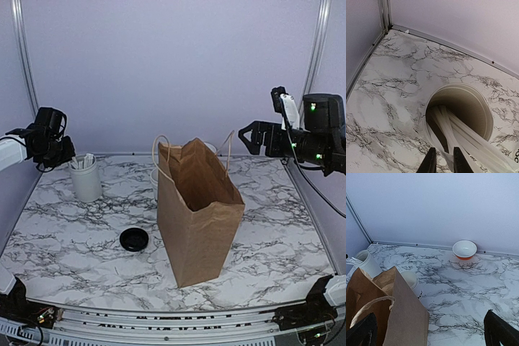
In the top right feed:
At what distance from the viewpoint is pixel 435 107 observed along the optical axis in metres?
0.254

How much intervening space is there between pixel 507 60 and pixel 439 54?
257 millimetres

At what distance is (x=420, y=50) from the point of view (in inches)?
14.69

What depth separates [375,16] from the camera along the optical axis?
0.343 m

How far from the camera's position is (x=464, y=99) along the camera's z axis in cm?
20.6

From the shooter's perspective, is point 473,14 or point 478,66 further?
point 478,66

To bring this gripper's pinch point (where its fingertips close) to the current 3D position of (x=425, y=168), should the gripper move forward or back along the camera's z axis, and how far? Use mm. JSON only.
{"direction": "back", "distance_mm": 28}

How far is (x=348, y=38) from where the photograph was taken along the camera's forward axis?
0.878ft

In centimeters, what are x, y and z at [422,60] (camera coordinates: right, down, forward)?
(-3.0, -7.7, 36.0)

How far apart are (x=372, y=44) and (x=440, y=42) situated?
0.253 metres

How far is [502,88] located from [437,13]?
32.6cm

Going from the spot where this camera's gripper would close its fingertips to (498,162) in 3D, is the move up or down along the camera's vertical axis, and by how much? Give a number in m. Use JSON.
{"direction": "down", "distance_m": 0.027}

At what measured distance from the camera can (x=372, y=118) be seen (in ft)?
0.912

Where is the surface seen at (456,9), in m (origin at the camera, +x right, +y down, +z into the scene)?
(0.063, -0.222, 0.296)

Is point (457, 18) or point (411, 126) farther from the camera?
point (457, 18)

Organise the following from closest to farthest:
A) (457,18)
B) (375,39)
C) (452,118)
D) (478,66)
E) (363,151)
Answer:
(452,118)
(363,151)
(457,18)
(478,66)
(375,39)

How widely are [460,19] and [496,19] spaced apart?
108 millimetres

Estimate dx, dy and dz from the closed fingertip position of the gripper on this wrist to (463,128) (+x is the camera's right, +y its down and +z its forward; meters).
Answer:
(0.039, 0.012, 0.089)

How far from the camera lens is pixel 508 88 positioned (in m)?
0.375

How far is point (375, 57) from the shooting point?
341 mm

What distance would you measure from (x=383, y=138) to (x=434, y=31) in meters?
0.368

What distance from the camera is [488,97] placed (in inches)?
13.68

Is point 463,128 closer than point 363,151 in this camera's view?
Yes

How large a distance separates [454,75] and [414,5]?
0.257 meters

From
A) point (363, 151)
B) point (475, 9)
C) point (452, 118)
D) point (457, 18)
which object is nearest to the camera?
point (452, 118)

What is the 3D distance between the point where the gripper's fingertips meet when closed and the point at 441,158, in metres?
0.213

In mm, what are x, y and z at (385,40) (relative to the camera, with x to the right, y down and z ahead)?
(-160, -151, 369)
